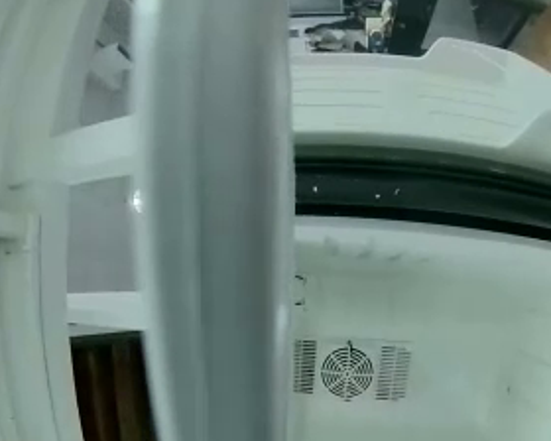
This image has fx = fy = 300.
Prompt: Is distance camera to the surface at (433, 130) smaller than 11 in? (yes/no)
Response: Yes

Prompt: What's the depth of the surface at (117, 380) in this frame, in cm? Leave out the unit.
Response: 200.1

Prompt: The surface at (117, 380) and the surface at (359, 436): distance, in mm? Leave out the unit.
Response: 2367

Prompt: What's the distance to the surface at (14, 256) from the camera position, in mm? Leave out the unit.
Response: 1492

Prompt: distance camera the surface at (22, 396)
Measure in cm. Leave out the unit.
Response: 131.0

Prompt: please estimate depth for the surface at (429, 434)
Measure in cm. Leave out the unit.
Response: 35.3

